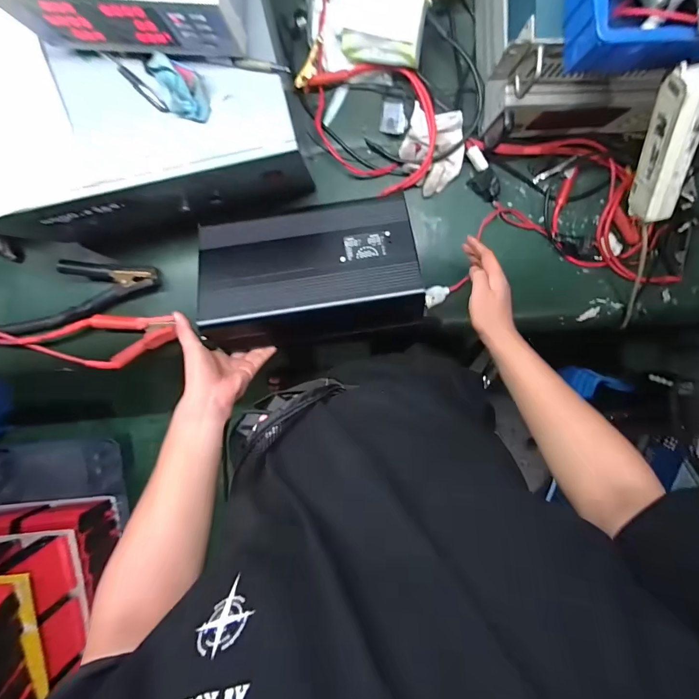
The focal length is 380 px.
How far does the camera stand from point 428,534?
23.5 centimetres

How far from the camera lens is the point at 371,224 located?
55.6 centimetres

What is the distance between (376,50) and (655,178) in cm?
43.7

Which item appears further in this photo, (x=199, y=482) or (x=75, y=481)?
(x=75, y=481)

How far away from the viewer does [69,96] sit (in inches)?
18.18

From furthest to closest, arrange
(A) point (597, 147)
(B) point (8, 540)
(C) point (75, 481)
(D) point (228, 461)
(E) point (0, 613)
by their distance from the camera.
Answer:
(C) point (75, 481)
(B) point (8, 540)
(E) point (0, 613)
(A) point (597, 147)
(D) point (228, 461)

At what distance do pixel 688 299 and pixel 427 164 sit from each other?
566 millimetres

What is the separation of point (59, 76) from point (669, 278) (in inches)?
38.30

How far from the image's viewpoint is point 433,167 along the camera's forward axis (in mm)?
634

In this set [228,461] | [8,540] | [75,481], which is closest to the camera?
[228,461]

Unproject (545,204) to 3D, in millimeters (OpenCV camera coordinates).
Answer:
(355, -264, 633)

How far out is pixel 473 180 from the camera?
642 mm

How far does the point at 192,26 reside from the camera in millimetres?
370

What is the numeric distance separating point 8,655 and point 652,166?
5.675 feet

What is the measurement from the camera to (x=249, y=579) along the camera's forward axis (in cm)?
25.7

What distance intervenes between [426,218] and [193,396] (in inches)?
18.72

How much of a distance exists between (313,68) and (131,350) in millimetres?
575

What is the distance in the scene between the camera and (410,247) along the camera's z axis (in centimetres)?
53.4

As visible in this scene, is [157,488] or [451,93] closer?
[157,488]

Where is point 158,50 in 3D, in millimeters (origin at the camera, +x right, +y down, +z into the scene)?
(-213, -339, 423)

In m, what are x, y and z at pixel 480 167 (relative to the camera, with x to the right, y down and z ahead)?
(0.231, -0.320, 0.617)

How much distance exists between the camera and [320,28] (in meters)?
0.588

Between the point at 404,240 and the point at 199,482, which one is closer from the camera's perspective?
the point at 199,482
